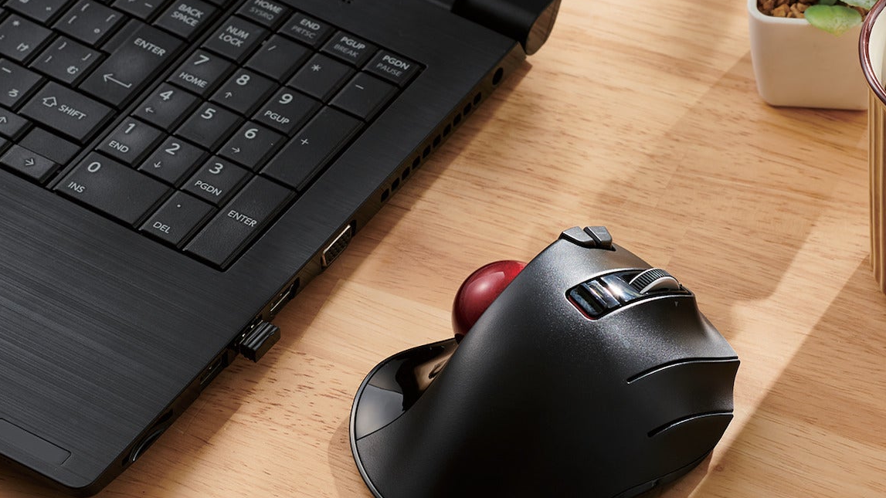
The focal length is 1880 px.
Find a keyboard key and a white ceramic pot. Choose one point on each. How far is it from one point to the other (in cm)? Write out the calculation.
Keyboard key: at (112, 188), depth ≈ 60.9 cm
White ceramic pot: at (805, 55), depth ≈ 65.3 cm
Offset in the image plane ≈ 23.5 cm
Depth offset = 65.3 - 60.9 = 4.4 cm
Distance = √(offset in the image plane² + depth offset²) = √(23.5² + 4.4²) = 23.9 cm
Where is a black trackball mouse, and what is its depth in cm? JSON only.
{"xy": [545, 400], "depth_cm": 53.9}
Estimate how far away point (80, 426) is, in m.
0.560
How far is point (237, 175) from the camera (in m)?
0.610
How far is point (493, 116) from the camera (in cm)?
67.6
